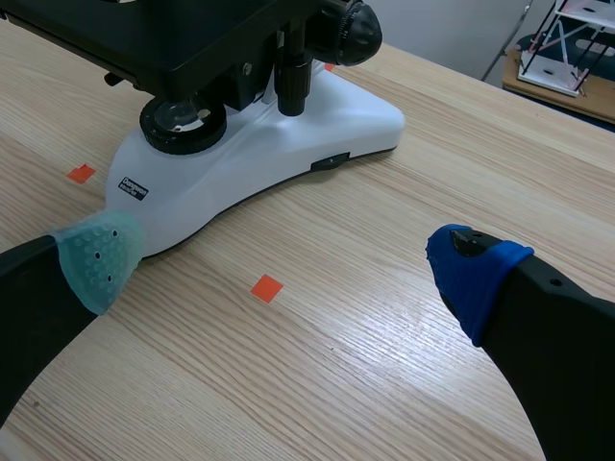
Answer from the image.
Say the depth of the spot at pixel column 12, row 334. roughly 3.1 inches
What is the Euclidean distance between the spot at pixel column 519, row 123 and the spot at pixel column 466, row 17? roughly 39.0 inches
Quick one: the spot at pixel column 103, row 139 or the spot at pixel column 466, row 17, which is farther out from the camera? the spot at pixel column 466, row 17
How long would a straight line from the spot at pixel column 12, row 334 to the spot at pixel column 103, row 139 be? roughly 13.9 inches
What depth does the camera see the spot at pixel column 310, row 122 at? roughly 13.3 inches
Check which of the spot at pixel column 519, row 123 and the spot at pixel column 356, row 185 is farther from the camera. the spot at pixel column 519, row 123
